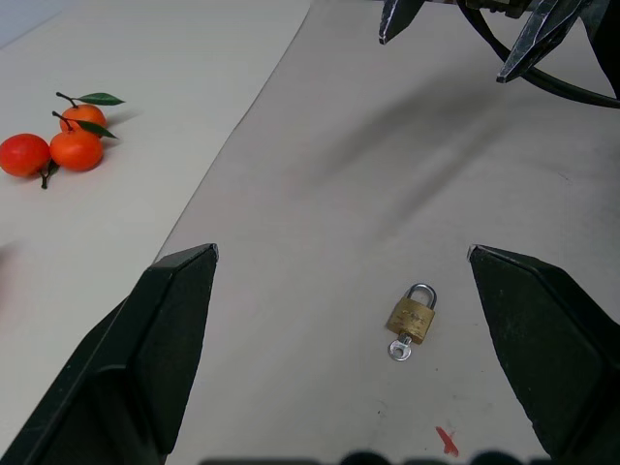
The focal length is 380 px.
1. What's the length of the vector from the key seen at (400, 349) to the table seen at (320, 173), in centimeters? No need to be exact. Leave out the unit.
17
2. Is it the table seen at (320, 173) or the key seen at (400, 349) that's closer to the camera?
key
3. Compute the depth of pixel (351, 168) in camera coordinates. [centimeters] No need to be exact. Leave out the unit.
34
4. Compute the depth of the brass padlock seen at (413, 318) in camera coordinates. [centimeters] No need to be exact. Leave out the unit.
24
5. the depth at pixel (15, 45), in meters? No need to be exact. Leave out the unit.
0.56
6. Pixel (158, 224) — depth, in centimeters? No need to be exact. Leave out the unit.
31
